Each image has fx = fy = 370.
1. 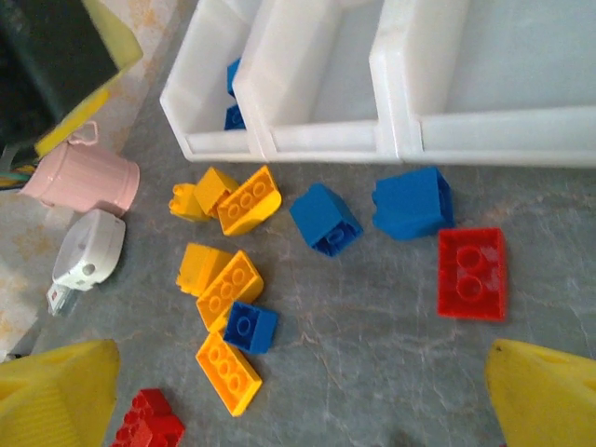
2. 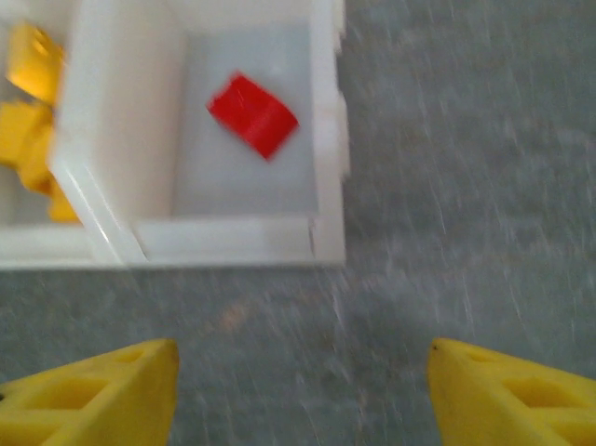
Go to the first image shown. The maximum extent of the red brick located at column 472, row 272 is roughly 5cm.
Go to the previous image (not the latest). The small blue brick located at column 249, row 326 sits 27cm from the camera.
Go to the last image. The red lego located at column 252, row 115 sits 22cm from the camera.
